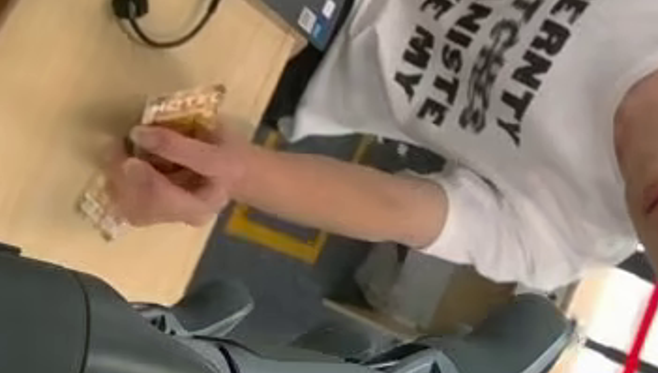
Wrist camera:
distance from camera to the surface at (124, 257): 24.4 inches.
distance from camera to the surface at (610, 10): 32.4 inches.
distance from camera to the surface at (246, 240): 92.1 inches.
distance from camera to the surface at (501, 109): 34.3 inches.
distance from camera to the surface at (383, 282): 124.4 inches.
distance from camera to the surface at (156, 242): 25.5 inches.
